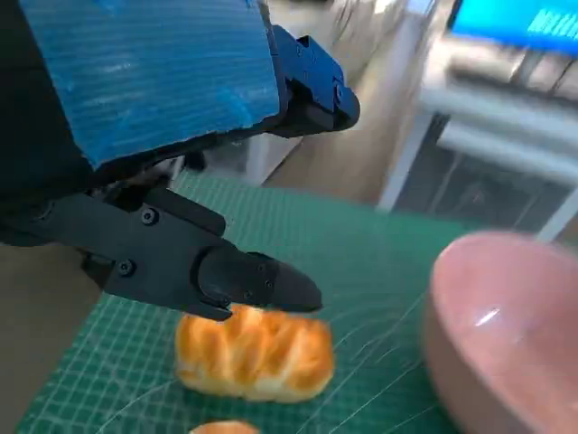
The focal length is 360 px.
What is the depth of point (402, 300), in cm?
35.3
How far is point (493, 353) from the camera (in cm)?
31.2
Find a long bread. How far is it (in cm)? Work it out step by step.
Position in the image: (254, 353)
Endpoints: (174, 341), (333, 367)
Size in the image = √((333 − 174)² + (367 − 341)²) = 161 px
Real size ≈ 10.6 cm
Depth = focal length × real size ÷ size in the image = 360 × 10.6 ÷ 161 = 23.7 cm
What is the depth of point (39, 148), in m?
0.05
